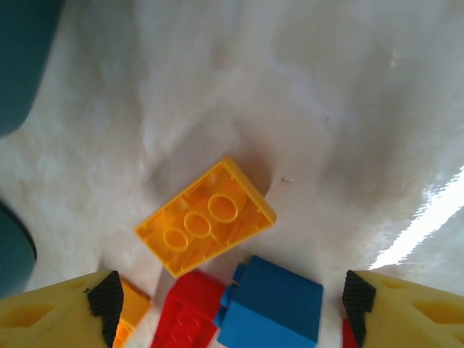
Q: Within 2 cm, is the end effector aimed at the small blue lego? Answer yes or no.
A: no
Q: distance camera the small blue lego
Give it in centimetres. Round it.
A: 12 cm
